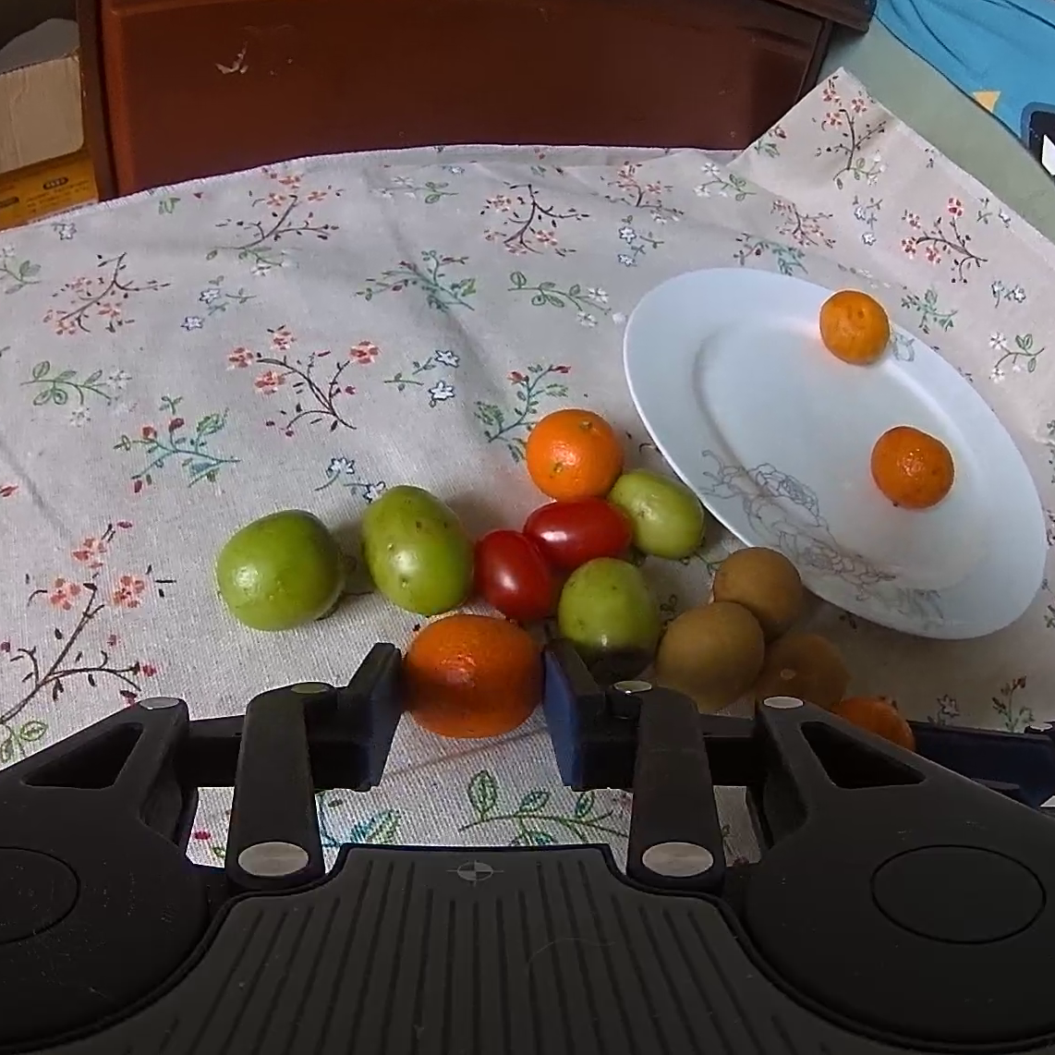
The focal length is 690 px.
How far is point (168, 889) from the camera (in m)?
0.053
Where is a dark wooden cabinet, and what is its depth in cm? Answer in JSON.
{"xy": [438, 39], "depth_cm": 29.7}
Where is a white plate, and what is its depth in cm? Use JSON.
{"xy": [772, 428], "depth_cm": 25.0}
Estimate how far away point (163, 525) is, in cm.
19.1
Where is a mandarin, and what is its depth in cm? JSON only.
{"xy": [472, 673], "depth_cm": 14.1}
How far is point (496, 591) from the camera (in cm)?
18.0
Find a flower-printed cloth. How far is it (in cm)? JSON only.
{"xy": [106, 370], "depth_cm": 22.8}
